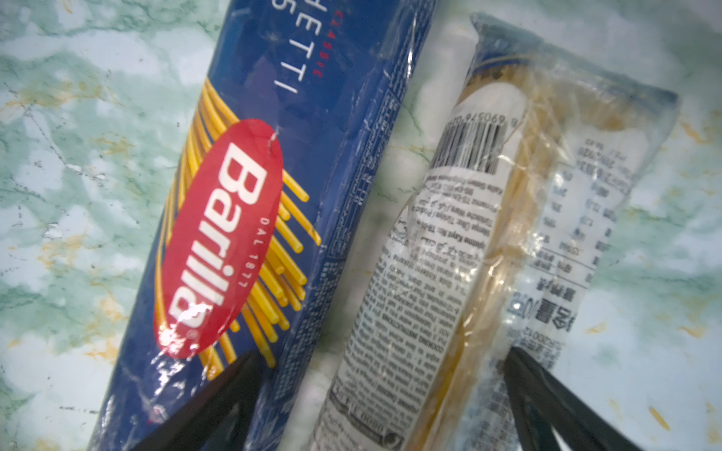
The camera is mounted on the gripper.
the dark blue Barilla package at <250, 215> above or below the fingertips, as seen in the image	above
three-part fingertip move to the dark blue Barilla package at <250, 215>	left: 44 mm, up: 50 mm, forward: 18 mm
